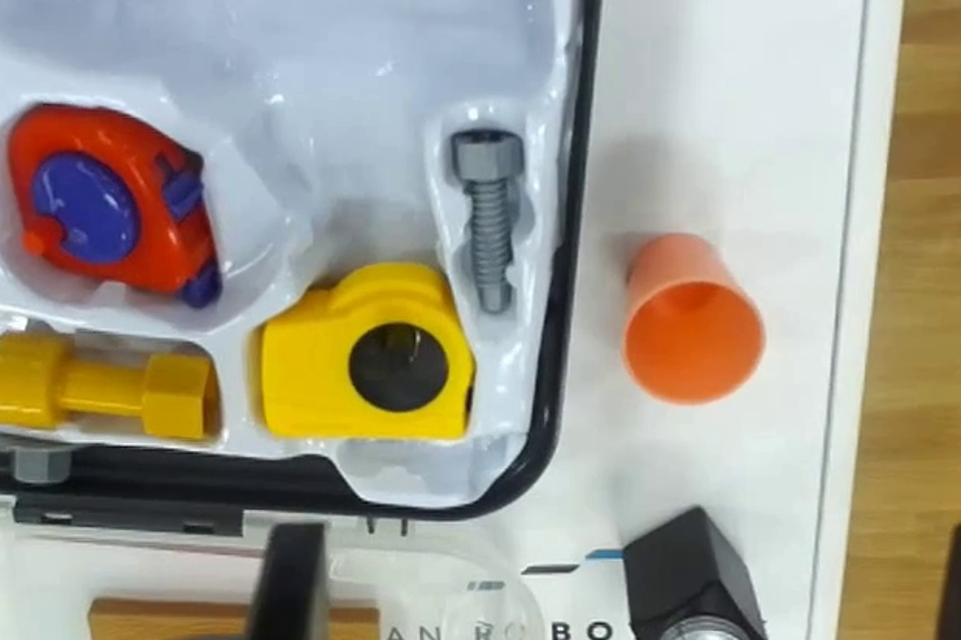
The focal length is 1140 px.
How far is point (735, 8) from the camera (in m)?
0.33
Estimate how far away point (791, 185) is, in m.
0.36
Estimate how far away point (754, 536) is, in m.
0.43
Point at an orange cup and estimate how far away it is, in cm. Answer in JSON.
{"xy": [696, 332], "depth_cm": 33.9}
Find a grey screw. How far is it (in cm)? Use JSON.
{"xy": [490, 222], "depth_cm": 31.6}
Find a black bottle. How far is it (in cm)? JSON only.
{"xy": [690, 569], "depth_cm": 39.0}
